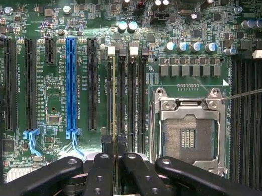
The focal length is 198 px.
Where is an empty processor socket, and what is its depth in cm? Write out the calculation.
Pixel: (188, 132)
Opposite edges: (159, 130), (225, 130)
Size in pixels = 225 - 159 = 66 px
Real size: about 6.8 cm
Distance from the camera = focal length * real size / size in pixels = 198 * 6.8 / 66 = 20.4 cm
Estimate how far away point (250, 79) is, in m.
0.196
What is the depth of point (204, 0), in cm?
19.5
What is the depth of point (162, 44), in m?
0.198
